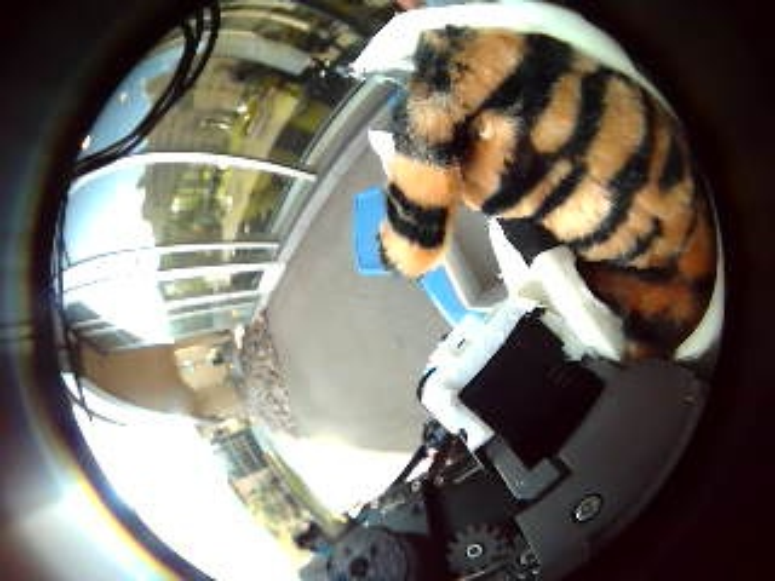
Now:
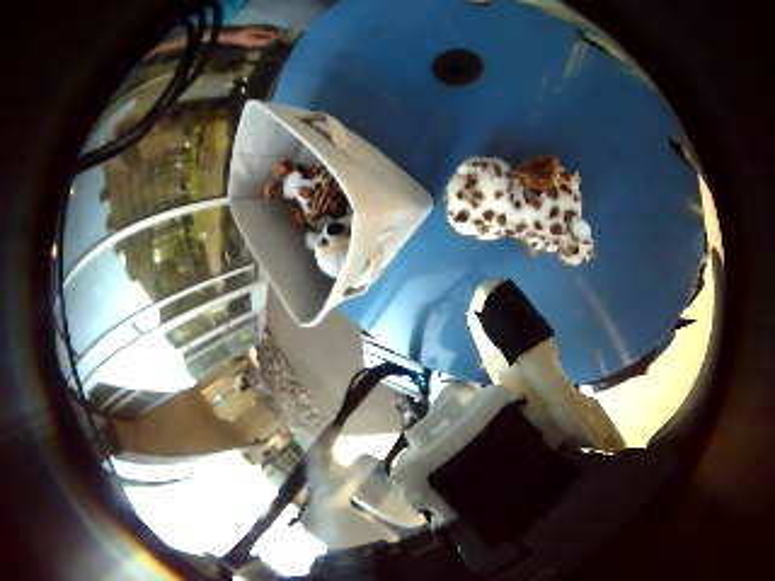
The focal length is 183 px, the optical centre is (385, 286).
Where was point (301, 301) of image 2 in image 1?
[463, 287]
